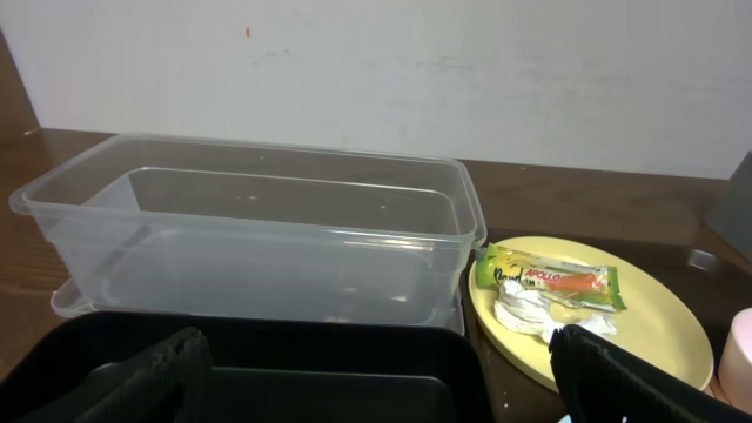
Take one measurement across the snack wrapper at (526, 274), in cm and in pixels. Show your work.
True size: about 13.2 cm
Opposite edges: (476, 265), (618, 291)
Size in the image = sqrt((618 - 476)^2 + (291 - 265)^2) = 144 px
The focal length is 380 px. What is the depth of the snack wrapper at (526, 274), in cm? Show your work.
Depth = focal length * true size / size in the image = 380 * 13.2 / 144 = 34.8 cm
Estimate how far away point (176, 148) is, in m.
0.36
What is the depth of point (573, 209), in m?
0.49
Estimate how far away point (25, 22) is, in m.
0.52
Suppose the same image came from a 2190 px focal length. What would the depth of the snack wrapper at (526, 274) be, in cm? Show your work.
Depth = focal length * true size / size in the image = 2190 * 13.2 / 144 = 200.8 cm
